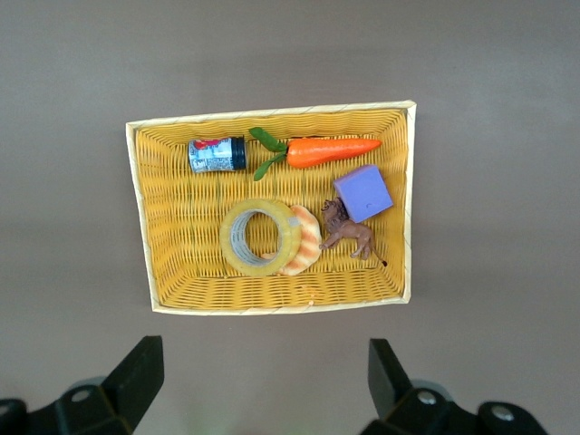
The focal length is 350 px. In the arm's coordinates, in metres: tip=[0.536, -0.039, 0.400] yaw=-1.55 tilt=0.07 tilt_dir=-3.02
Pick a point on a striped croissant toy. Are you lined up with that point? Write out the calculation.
Striped croissant toy: pixel (307, 243)
Spot straight below the gripper: (280, 219)
Gap right in the image ≈ 0.040 m
Gap up in the image ≈ -0.045 m
Image right, in the arm's axes = (cos(yaw), sin(yaw)) = (cos(-1.55), sin(-1.55)) = (0.021, -1.000)
Image up, in the arm's axes = (-sin(yaw), cos(yaw)) = (1.000, 0.021)
Move = gap right * image right + gap up * image up = 0.040 * (0.021, -1.000) + (-0.045) * (1.000, 0.021) = (-0.044, -0.041) m
New position = tip + move = (0.536, -0.039) + (-0.044, -0.041) = (0.492, -0.080) m
Length of the move = sqrt((-0.044)^2 + (-0.041)^2) = 0.060 m
Lined up (within 0.02 m)? 0.060 >= 0.02, so no
